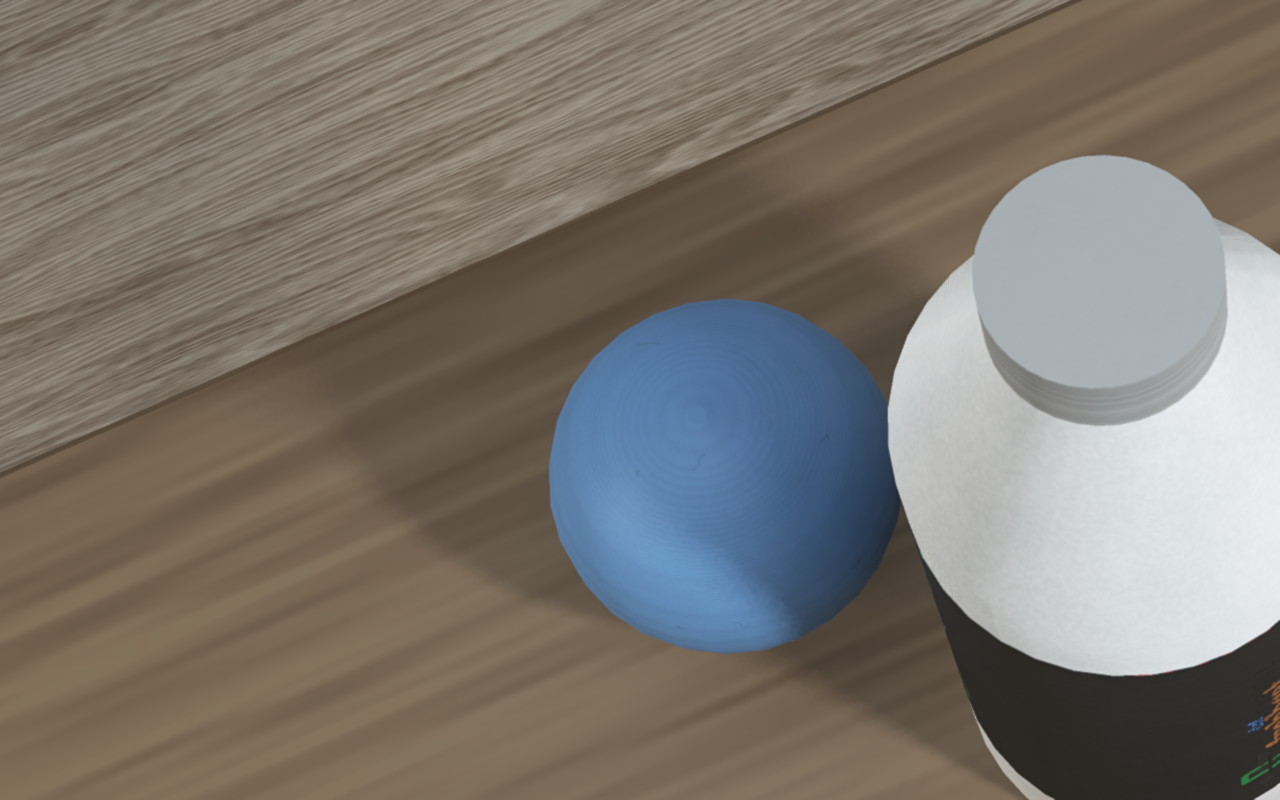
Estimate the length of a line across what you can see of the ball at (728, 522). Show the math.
Physical size: about 5.6 cm
Edge pixels: (697, 302), (747, 651)
Apparent size = sqrt((747 - 697)^2 + (651 - 302)^2) = 353 px
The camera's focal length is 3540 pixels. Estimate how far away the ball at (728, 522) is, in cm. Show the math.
Distance from the camera = focal length * physical size / apparent size = 3540 * 5.6 / 353 = 56.2 cm
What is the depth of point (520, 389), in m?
0.61
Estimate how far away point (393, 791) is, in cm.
58.9
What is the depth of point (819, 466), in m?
0.54
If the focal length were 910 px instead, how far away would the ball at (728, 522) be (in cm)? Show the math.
Distance from the camera = focal length * physical size / apparent size = 910 * 5.6 / 353 = 14.4 cm
